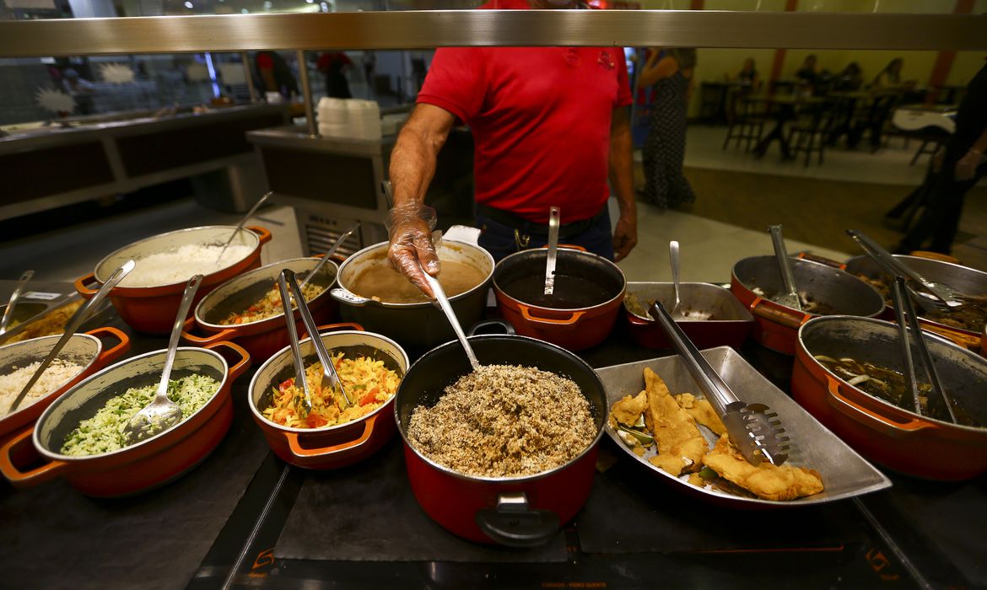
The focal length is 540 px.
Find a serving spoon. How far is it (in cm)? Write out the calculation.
Location: (161, 403)
Edges: (145, 438), (196, 275)
Apparent size = sqrt((196 - 145)**2 + (438 - 275)**2) = 171 px
True size ~ 23.7 cm
Distance = focal length * true size / apparent size = 540 * 23.7 / 171 = 74.8 cm
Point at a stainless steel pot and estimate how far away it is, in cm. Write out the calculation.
Location: (413, 314)
Edges: (341, 305), (487, 289)
Apparent size = sqrt((487 - 341)**2 + (305 - 289)**2) = 147 px
True size ~ 24.3 cm
Distance = focal length * true size / apparent size = 540 * 24.3 / 147 = 89.3 cm
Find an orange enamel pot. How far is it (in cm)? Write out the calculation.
Location: (168, 296)
Edges: (87, 298), (268, 235)
Apparent size = sqrt((268 - 87)**2 + (298 - 235)**2) = 192 px
True size ~ 36.0 cm
Distance = focal length * true size / apparent size = 540 * 36.0 / 192 = 101.2 cm
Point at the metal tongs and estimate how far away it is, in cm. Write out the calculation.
Location: (727, 405)
Edges: (650, 308), (781, 463)
Apparent size = sqrt((781 - 650)**2 + (463 - 308)**2) = 203 px
True size ~ 27.1 cm
Distance = focal length * true size / apparent size = 540 * 27.1 / 203 = 72.1 cm
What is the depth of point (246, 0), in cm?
69.7
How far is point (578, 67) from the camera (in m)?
1.308
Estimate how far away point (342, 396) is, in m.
0.769
